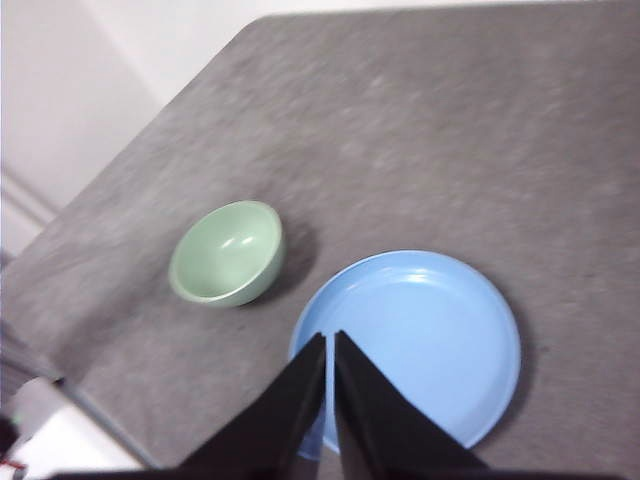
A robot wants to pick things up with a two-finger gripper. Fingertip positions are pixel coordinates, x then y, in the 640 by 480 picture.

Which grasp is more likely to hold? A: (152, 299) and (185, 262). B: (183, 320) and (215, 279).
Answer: B

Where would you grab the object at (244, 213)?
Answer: [[258, 250], [288, 217]]

